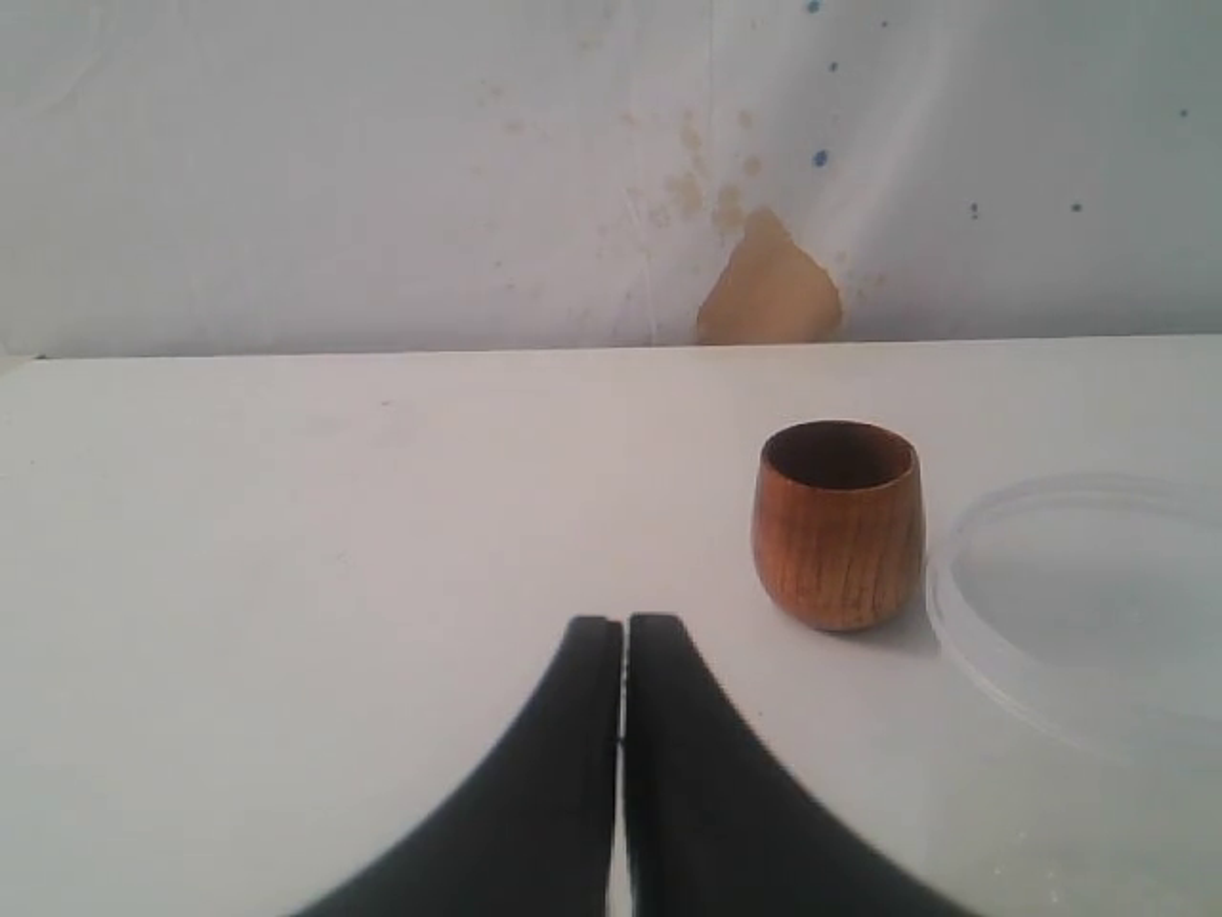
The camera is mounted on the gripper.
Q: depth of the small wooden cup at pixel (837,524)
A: 38.7 cm, roughly.
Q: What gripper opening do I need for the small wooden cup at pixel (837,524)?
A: 7.3 cm, roughly.
